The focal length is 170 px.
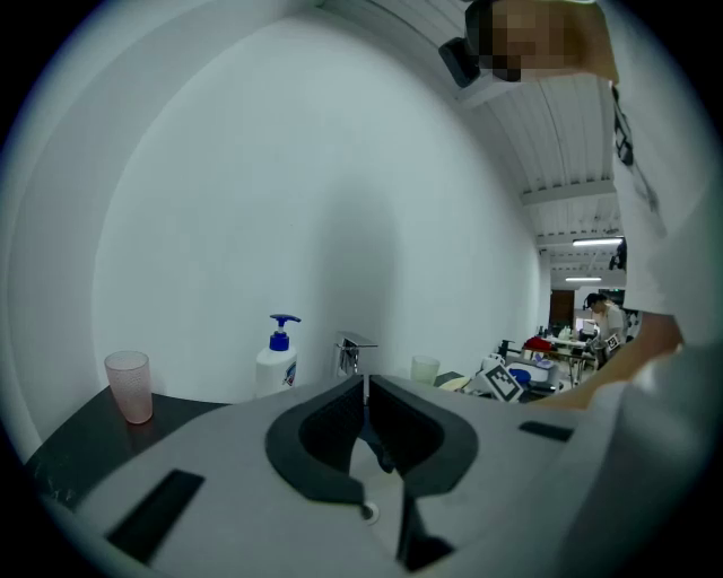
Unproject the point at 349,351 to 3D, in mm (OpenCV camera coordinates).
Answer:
(-29, 121, 317)

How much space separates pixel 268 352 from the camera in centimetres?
22.9

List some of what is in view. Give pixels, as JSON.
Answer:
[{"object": "pink cup", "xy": [127, 386]}]

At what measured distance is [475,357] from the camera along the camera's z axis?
806 mm

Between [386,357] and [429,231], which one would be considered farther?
[429,231]

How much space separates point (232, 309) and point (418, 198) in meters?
0.610

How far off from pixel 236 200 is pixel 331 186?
212mm

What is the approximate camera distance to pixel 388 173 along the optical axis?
457mm

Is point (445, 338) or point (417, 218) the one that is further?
point (445, 338)

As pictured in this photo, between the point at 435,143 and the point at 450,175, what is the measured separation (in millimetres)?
162

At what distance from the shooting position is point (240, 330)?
0.915ft

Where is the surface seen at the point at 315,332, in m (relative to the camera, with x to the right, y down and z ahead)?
(-0.107, 0.095, 0.358)

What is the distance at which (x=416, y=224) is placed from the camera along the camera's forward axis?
519mm

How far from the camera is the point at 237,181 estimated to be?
0.261 m

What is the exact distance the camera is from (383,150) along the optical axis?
0.448 m

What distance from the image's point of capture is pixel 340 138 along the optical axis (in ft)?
1.222

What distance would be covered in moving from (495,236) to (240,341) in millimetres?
1367
